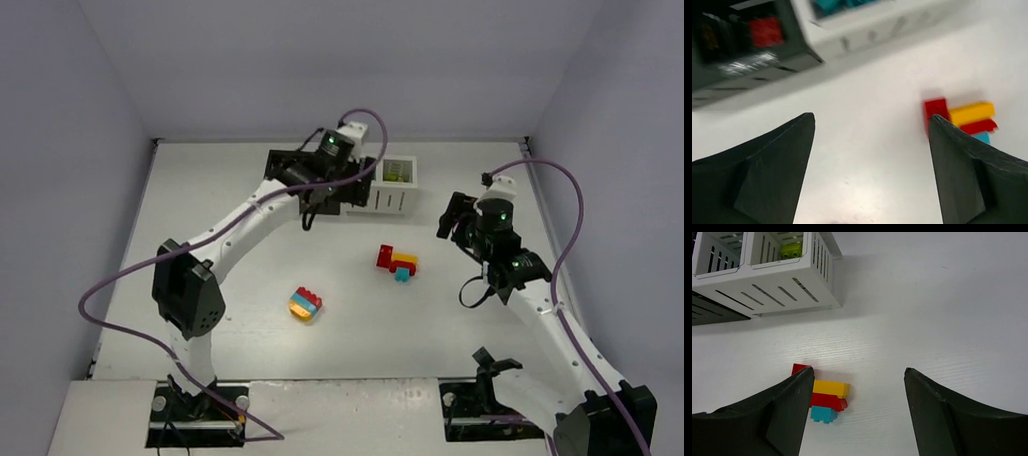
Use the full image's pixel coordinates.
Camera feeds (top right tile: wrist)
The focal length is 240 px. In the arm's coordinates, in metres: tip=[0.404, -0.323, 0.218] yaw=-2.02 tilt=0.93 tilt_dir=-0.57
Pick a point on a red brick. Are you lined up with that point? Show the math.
Red brick: at (766, 31)
Where the gripper would land, going straight down: (852, 107)
Offset right in the picture ≈ -0.107 m
Offset up in the picture ≈ 0.094 m
Picture right, in the arm's axes = (cos(yaw), sin(yaw)) = (cos(-2.02), sin(-2.02)) = (-0.434, -0.901)
Picture up, in the arm's axes = (-sin(yaw), cos(yaw)) = (0.901, -0.434)
Move = offset right × picture right + offset up × picture up = -0.107 × (-0.434, -0.901) + 0.094 × (0.901, -0.434) = (0.131, 0.056) m
New position = tip + move = (0.404, -0.323) + (0.131, 0.056) = (0.535, -0.267) m
Distance to move = √(0.131² + 0.056²) = 0.142 m
Lined up (within 0.02 m)? 0.142 ≥ 0.02, so no
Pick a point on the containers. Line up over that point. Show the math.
Containers: at (886, 25)
Where the gripper would land, going straight down: (852, 107)
Offset right in the picture ≈ 0.027 m
Offset up in the picture ≈ 0.084 m
Picture right, in the arm's axes = (cos(yaw), sin(yaw)) = (cos(-2.02), sin(-2.02)) = (-0.434, -0.901)
Picture up, in the arm's axes = (-sin(yaw), cos(yaw)) = (0.901, -0.434)
Move = offset right × picture right + offset up × picture up = 0.027 × (-0.434, -0.901) + 0.084 × (0.901, -0.434) = (0.064, -0.061) m
New position = tip + move = (0.404, -0.323) + (0.064, -0.061) = (0.468, -0.384) m
Distance to move = √(0.064² + (-0.061)²) = 0.088 m
Lined up before the move (within 0.02 m)? 0.088 ≥ 0.02, so no
